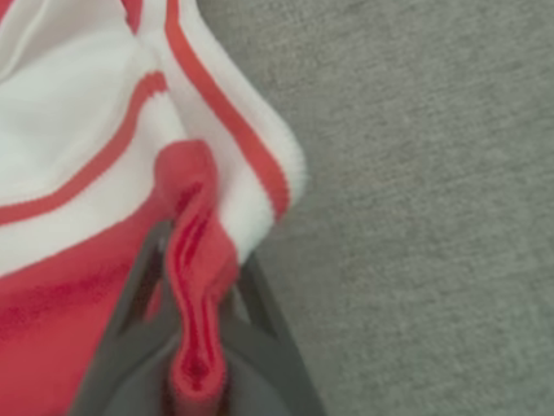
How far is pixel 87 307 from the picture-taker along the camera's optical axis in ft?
0.387

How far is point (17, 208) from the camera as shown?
123mm

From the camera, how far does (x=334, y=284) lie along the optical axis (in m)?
0.123

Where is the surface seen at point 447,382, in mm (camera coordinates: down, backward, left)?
(29, -112, -28)

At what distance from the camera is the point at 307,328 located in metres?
0.120

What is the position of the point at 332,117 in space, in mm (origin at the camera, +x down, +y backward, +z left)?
(-20, -142, -12)

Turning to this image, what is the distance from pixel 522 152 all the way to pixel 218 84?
0.059 m

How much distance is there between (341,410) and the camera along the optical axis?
113mm

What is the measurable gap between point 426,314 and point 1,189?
0.279ft

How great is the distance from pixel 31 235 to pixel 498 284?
0.086m

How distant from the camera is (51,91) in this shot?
13.1 centimetres

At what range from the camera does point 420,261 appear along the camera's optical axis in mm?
123

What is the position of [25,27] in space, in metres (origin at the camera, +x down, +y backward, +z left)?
(-0.041, -0.136, 0.056)

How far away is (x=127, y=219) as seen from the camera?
118mm

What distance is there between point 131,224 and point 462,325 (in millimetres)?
61

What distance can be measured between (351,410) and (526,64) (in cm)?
7.9

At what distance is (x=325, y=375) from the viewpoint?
0.380 feet
